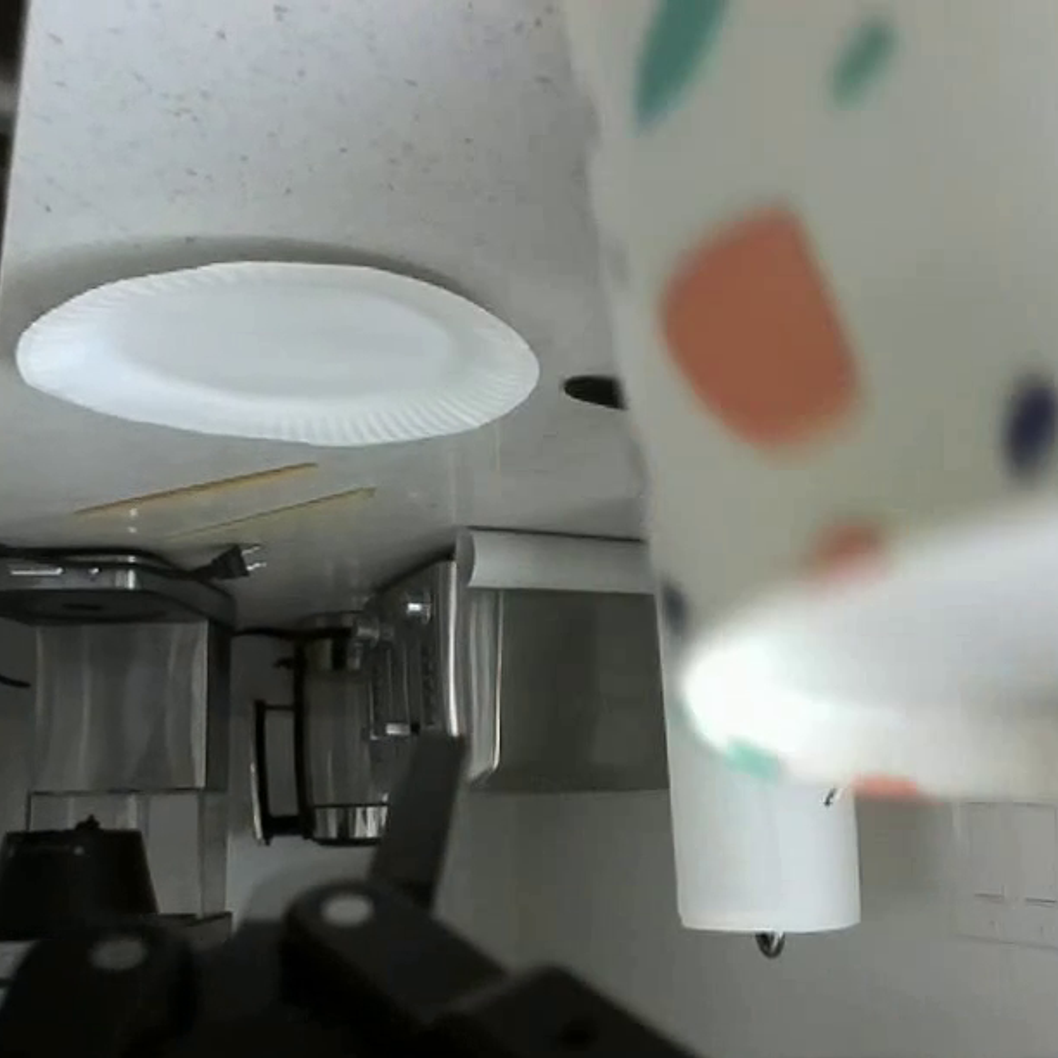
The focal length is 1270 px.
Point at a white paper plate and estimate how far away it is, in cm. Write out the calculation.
Location: (282, 356)
Opposite edges: (19, 337), (538, 368)
Span in pixels = √((538 − 19)² + (368 − 337)²) = 520 px
Actual span ≈ 21.8 cm
Distance = focal length × actual span ÷ span in pixels = 1270 × 21.8 ÷ 520 = 53.2 cm
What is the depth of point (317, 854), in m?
1.500
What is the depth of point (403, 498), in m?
0.858
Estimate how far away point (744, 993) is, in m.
1.176
